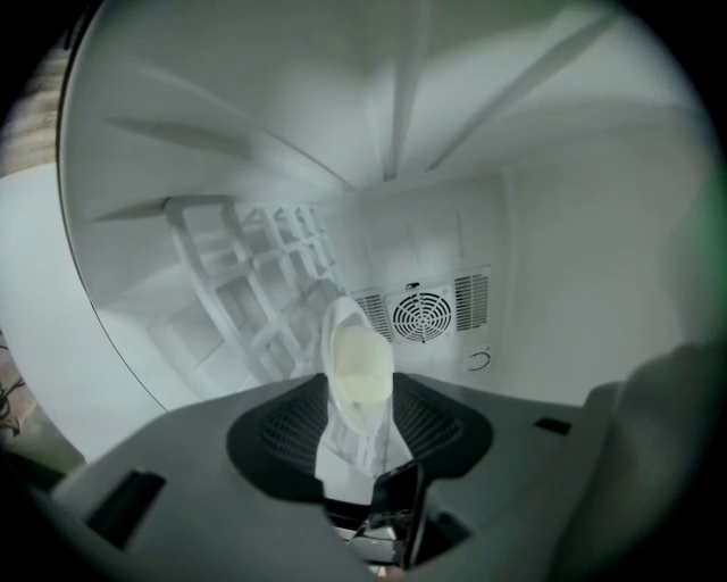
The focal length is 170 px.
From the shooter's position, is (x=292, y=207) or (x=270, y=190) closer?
(x=270, y=190)

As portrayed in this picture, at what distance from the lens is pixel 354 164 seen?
8.6 cm

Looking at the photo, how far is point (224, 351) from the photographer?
18.5 cm

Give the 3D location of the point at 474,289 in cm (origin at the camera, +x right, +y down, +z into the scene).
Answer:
(15.1, -0.2, 20.7)

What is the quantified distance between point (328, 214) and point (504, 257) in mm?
230

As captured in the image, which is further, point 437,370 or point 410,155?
point 437,370

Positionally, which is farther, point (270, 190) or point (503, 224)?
point (503, 224)

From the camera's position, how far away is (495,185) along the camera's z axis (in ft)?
0.490

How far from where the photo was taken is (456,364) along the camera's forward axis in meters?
0.267

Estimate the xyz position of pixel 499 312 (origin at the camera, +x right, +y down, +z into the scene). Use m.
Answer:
(0.202, 0.031, 0.213)

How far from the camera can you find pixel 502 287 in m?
0.197

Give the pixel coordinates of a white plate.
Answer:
[360, 370]

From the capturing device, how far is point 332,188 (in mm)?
126

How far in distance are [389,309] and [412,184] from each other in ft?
0.524

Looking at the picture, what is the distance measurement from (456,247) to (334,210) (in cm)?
15.3

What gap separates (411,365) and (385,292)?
15.0 cm

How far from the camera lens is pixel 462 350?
0.828 feet

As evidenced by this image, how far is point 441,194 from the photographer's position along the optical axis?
0.167 metres
